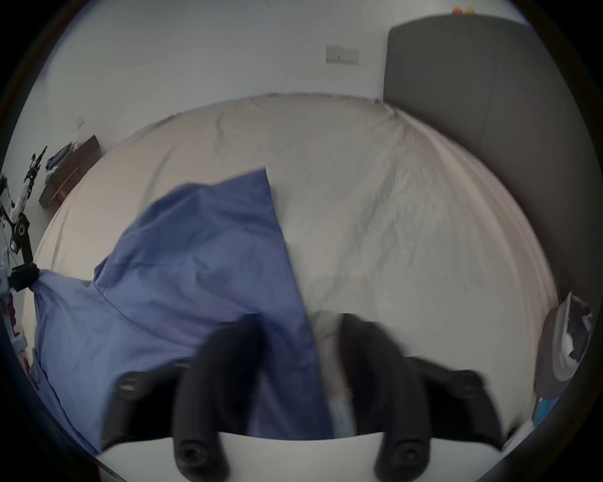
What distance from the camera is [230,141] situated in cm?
30.4

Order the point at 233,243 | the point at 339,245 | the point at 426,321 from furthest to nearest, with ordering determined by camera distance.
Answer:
the point at 233,243 > the point at 339,245 > the point at 426,321

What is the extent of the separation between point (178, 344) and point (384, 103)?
3.486 ft

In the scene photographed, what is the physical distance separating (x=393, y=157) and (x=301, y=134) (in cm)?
17.5

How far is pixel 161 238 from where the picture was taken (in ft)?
0.65

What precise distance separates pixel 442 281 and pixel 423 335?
0.05 metres

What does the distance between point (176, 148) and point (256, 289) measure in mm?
410

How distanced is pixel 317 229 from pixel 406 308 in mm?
97

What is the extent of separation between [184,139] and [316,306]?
51.7 cm

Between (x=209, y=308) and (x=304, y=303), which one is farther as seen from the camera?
(x=209, y=308)

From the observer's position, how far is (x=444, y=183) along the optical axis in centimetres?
20.9

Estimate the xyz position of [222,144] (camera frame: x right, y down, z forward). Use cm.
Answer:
(-15.6, -19.1, 29.5)

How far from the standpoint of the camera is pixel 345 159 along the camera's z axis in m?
0.24

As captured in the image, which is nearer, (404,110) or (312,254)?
(312,254)

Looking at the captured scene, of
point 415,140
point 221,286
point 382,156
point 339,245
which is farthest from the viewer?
point 415,140

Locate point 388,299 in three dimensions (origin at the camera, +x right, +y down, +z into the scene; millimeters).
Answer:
(62, 42, 114)

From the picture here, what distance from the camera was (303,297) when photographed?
118 mm

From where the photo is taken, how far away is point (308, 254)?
0.14 m

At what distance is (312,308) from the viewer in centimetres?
11.3

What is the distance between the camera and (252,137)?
30.6 centimetres

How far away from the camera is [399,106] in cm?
57.6

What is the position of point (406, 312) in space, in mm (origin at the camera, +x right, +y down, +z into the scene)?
(75, 51, 107)

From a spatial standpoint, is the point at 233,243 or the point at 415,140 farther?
the point at 415,140
